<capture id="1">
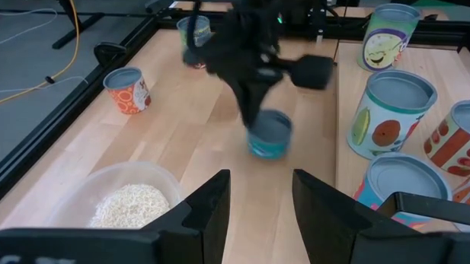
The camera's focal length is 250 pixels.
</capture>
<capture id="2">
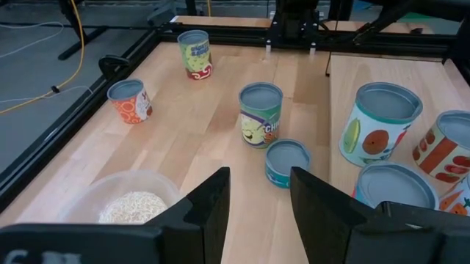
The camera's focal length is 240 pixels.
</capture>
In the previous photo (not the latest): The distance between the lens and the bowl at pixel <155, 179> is 31 cm.
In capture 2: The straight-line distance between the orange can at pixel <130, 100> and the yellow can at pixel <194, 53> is 16 cm.
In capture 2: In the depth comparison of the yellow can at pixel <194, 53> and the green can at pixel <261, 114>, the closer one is the green can.
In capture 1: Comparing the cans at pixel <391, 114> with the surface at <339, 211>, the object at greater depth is the cans at pixel <391, 114>.
